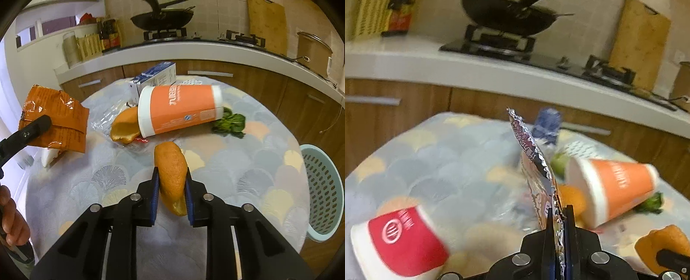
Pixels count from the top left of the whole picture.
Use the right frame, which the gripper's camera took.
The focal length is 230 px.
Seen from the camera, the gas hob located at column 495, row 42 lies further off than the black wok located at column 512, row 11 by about 12 centimeters.
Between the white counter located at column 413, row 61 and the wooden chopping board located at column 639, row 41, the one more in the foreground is the white counter.
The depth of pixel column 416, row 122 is 44 centimeters.
